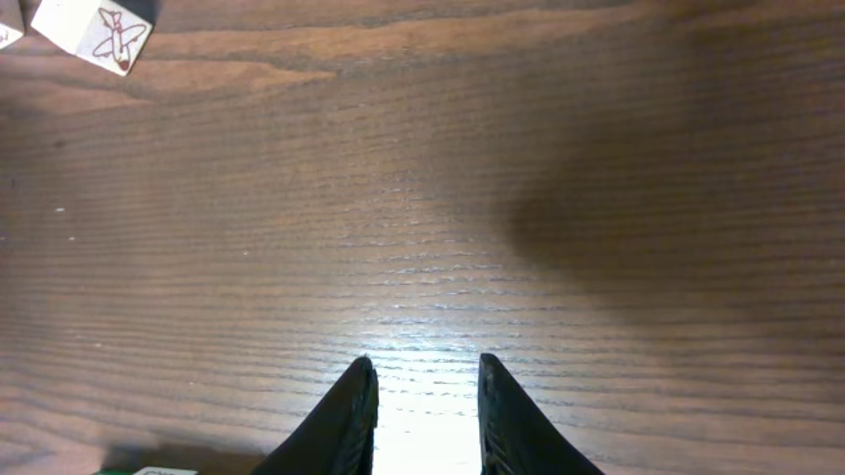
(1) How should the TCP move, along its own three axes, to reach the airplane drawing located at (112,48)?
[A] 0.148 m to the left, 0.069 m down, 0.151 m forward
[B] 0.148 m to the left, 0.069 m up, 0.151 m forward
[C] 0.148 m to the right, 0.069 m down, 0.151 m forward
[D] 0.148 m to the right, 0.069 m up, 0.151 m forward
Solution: B
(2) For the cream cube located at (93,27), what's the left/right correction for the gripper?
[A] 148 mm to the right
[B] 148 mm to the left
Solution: B
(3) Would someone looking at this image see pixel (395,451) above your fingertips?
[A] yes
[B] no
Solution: B
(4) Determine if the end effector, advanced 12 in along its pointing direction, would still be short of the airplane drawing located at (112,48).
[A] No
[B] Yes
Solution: A
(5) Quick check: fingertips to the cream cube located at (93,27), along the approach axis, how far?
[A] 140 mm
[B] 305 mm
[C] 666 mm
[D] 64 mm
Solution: A
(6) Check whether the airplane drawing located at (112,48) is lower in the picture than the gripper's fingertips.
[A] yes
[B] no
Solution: B
